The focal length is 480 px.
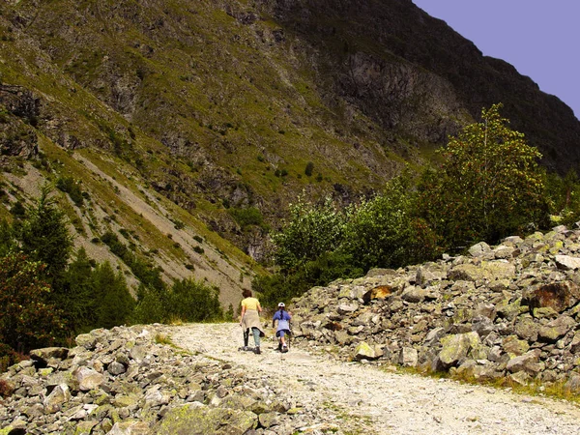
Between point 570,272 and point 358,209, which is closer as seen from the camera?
point 570,272

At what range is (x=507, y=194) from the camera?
38094 millimetres

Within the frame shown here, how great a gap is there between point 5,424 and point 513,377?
17094mm

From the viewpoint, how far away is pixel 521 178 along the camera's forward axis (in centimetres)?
3888

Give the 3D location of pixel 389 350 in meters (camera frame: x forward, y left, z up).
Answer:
(18.52, -3.81, -5.12)

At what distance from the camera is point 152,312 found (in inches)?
2002

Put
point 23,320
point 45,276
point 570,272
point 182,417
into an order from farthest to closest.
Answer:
point 45,276, point 23,320, point 570,272, point 182,417

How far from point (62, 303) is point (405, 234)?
90.6 ft

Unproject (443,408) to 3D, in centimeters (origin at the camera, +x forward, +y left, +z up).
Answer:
(1220, -388, -484)

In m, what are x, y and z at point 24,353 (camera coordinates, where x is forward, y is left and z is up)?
(28.16, 15.53, -7.95)

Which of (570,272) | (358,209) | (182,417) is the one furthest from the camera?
(358,209)

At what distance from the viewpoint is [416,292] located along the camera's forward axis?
71.4 feet

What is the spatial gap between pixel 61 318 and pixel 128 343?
19760 mm

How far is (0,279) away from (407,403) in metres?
25.7

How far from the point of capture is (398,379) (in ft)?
50.6

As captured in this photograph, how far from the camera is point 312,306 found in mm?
27125

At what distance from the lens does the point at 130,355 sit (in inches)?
730

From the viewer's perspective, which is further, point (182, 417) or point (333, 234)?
point (333, 234)

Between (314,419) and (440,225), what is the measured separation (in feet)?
104

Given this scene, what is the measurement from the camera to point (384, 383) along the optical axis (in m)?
14.9

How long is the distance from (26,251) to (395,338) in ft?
101

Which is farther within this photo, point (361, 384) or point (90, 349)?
point (90, 349)

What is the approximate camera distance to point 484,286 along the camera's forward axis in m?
20.6
